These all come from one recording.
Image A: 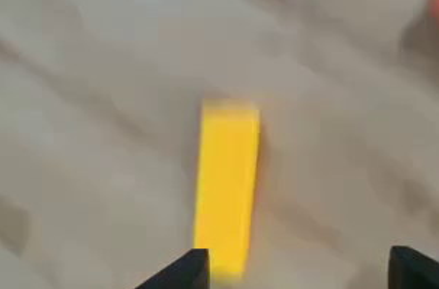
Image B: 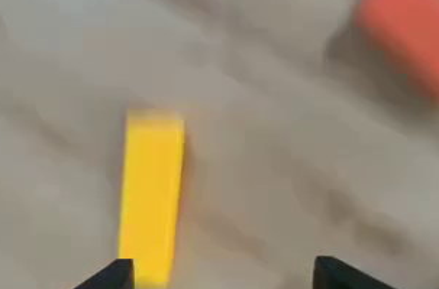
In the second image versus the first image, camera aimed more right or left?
Right

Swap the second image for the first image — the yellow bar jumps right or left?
Right

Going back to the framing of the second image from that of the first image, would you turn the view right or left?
Right

